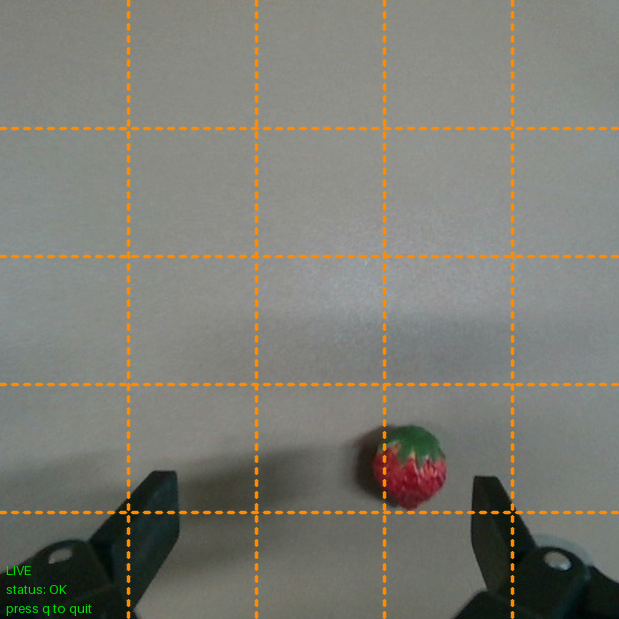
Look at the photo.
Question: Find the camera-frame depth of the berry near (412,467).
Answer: Estimated at 206 millimeters.

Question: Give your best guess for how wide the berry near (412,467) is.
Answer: About 31 millimeters, judging by the image.

